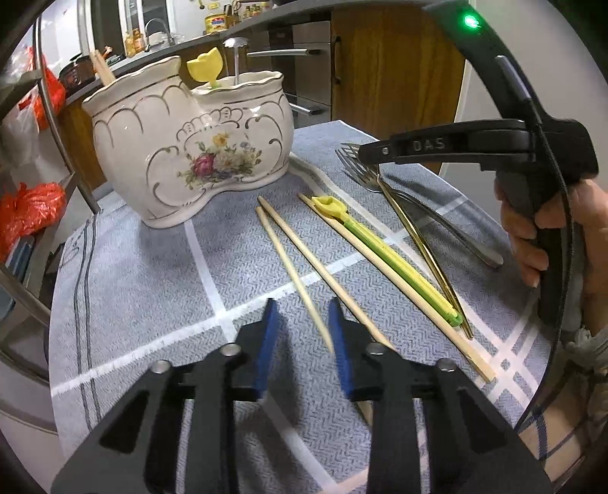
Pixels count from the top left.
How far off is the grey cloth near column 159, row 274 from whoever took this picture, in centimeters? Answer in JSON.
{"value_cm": 15.0}
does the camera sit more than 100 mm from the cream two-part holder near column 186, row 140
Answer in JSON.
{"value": true}
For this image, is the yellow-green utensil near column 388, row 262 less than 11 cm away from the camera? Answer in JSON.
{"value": false}
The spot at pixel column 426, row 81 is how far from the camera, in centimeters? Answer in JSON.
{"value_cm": 32.4}
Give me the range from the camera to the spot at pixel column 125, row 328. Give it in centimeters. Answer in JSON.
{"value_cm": 12.1}
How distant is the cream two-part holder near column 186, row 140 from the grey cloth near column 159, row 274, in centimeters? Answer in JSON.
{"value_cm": 9.9}
